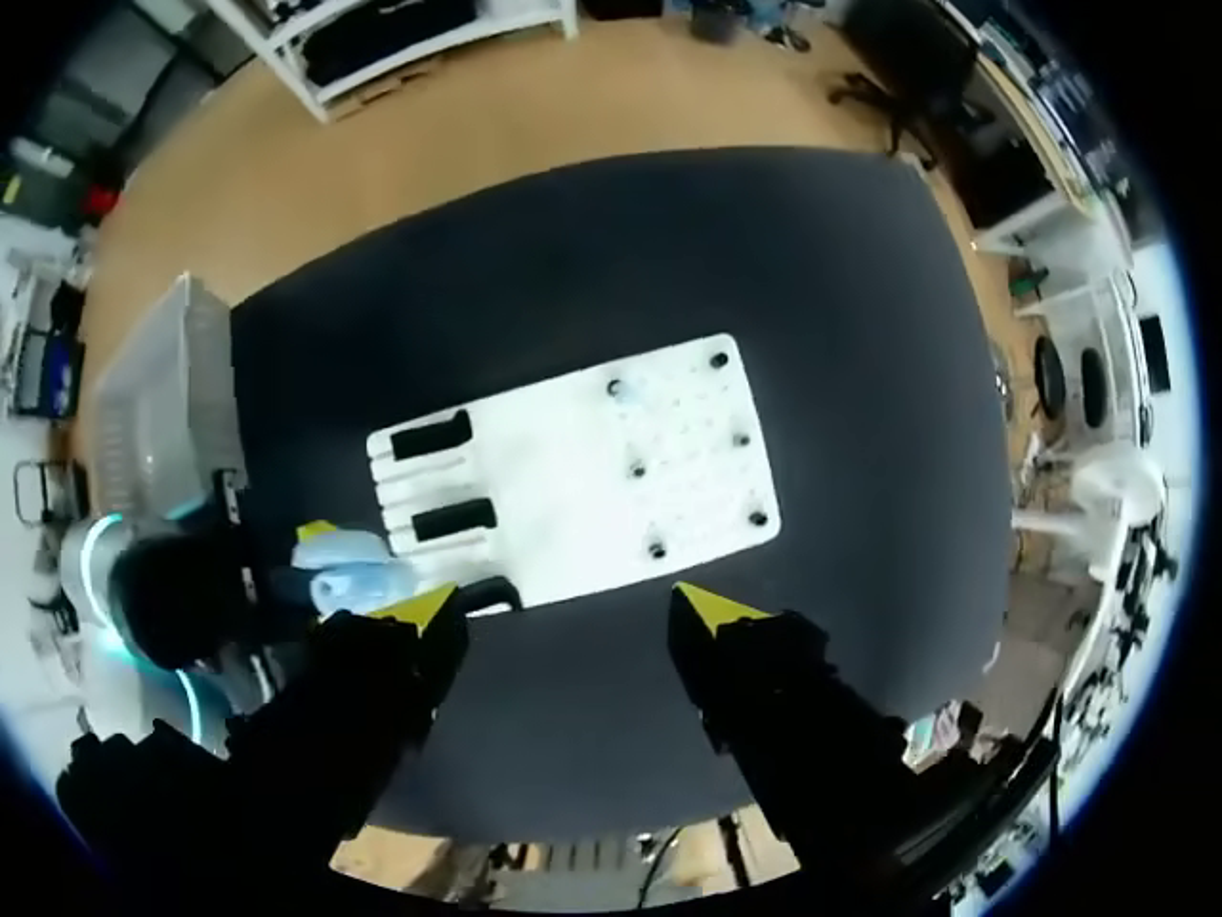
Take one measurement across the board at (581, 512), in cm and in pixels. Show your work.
True size ~ 16.0 cm
Edges: (547, 379), (602, 590)
Apparent size = sqrt((602 - 547)**2 + (590 - 379)**2) = 218 px
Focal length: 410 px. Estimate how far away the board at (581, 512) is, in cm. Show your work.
Distance = focal length * true size / apparent size = 410 * 16.0 / 218 = 30.1 cm
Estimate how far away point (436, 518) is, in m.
0.268
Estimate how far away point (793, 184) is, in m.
0.293
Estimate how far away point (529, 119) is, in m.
1.045
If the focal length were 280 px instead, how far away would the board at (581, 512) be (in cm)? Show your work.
Distance = focal length * true size / apparent size = 280 * 16.0 / 218 = 20.6 cm
